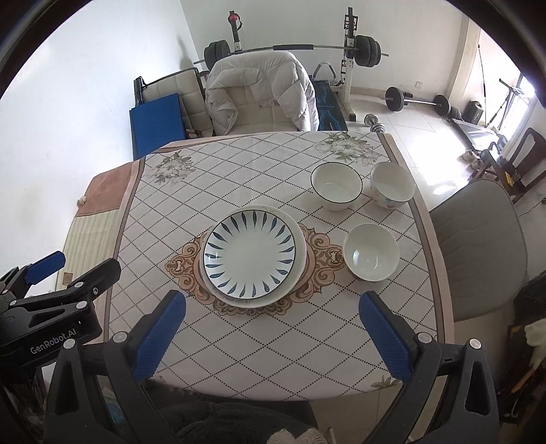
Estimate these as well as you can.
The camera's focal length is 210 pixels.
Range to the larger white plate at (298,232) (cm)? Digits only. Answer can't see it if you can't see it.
39.2
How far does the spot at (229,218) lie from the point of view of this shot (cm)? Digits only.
43.1
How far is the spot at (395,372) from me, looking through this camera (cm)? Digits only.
6.5
